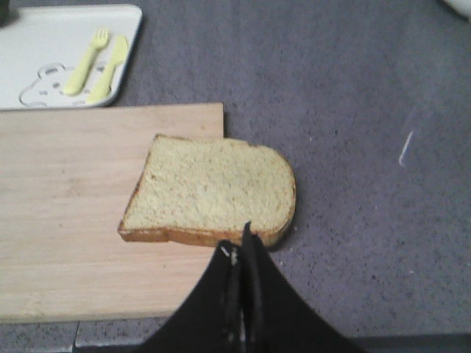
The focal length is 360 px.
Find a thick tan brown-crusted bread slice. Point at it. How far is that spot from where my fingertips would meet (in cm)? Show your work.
Where the fingertips would meet: pixel (242, 267), depth ≈ 11.7 cm
Thick tan brown-crusted bread slice: pixel (202, 187), depth ≈ 31.9 cm
Forward = object depth - fingertip depth = 31.9 - 11.7 = 20.2 cm
Right of the fingertips ≈ -3.1 cm
Down from the fingertips ≈ -1.4 cm
Total distance = √(forward² + right² + down²) = √(20.2² + (-3.1)² + (-1.4)²) = 20.5 cm
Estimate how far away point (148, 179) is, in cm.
32.7
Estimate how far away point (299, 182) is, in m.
0.361
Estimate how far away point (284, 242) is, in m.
0.318
